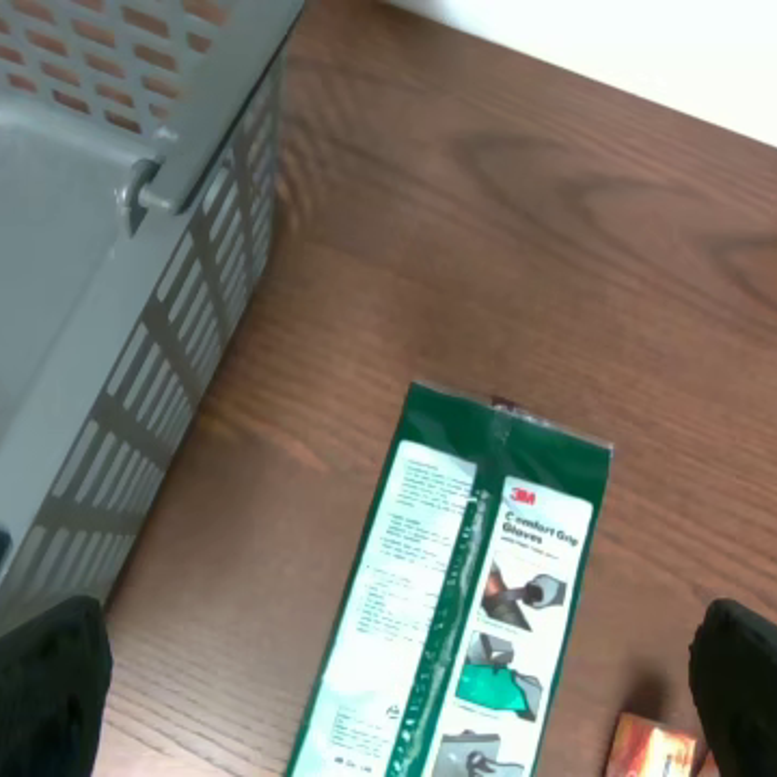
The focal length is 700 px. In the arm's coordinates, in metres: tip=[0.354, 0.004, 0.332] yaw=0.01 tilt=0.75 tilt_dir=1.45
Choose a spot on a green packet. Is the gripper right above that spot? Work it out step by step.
Green packet: at (437, 683)
Spot straight below the gripper: (326, 601)
Error right in the picture ≈ 0.065 m
Error up in the picture ≈ -0.045 m
Picture right, in the arm's axes = (cos(yaw), sin(yaw)) = (cos(0.01), sin(0.01)) = (1.000, 0.010)
Picture up, in the arm's axes = (-sin(yaw), cos(yaw)) = (-0.010, 1.000)
Move = error right × picture right + error up × picture up = 0.065 × (1.000, 0.010) + (-0.045) × (-0.010, 1.000) = (0.065, -0.044) m
Target = tip + move = (0.354, 0.004) + (0.065, -0.044) = (0.419, -0.040) m
Length of the move = √(0.065² + (-0.044)²) = 0.078 m
Lined up (within 0.02 m)? 0.078 ≥ 0.02, so no
